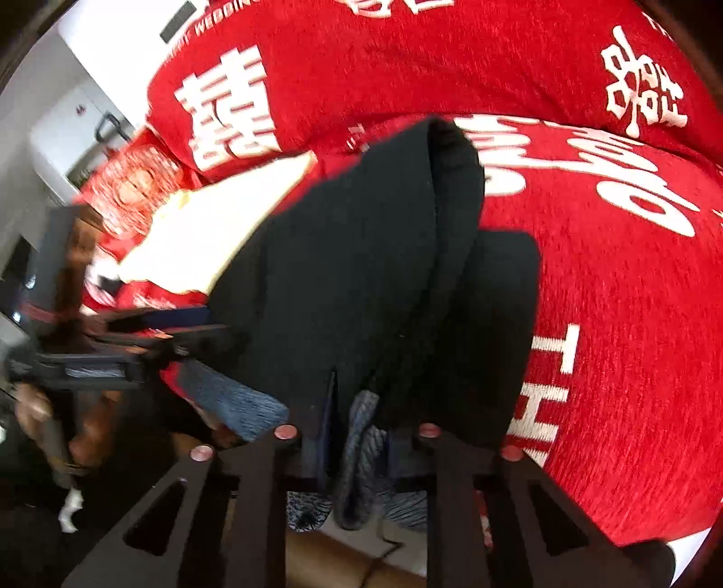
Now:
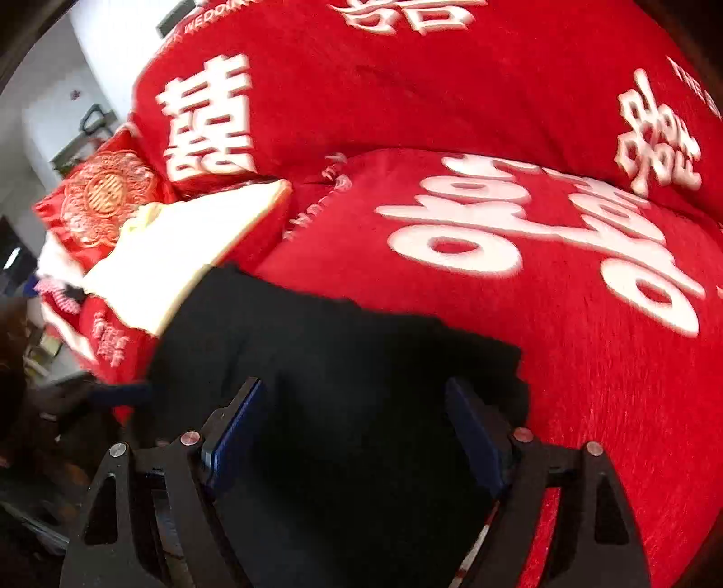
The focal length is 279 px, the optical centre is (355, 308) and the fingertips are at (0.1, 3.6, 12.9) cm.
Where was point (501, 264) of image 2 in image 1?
[510, 187]
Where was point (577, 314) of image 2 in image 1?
[578, 217]
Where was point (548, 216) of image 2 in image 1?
[549, 154]
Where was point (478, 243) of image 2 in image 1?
[490, 175]
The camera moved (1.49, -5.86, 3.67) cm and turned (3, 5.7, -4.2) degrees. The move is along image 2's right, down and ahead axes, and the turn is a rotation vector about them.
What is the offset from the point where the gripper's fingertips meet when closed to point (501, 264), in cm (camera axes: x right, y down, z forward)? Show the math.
Match in image 1: (510, 187)
Lens distortion: too large to triangulate
Depth by eye ≈ 20.6 cm
Right of the camera ≈ 12.1 cm
Down from the camera ≈ -3.6 cm
From the fingertips = (right, down, depth) - fingertips = (12.1, -3.6, 20.6) - (0.1, 3.6, 12.9) = (12.0, -7.2, 7.7) cm
Between the fingers? no
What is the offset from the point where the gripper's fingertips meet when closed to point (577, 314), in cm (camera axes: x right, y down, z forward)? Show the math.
Match in image 1: (578, 217)
Lens distortion: too large to triangulate
Depth by eye ≈ 15.5 cm
Right of the camera ≈ 16.2 cm
Down from the camera ≈ 0.4 cm
From the fingertips = (right, down, depth) - fingertips = (16.2, 0.4, 15.5) - (0.1, 3.6, 12.9) = (16.1, -3.2, 2.6) cm
Between the fingers? no
